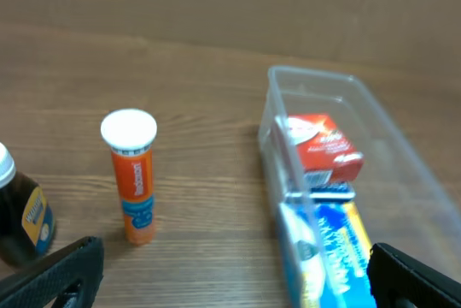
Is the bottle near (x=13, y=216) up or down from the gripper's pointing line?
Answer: down
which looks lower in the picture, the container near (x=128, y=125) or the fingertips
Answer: the fingertips
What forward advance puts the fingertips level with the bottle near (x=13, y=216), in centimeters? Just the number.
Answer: 8.4
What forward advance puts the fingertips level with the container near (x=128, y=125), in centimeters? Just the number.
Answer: 9.9
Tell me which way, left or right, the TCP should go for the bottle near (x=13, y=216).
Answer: left
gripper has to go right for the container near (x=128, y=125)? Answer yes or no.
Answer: no
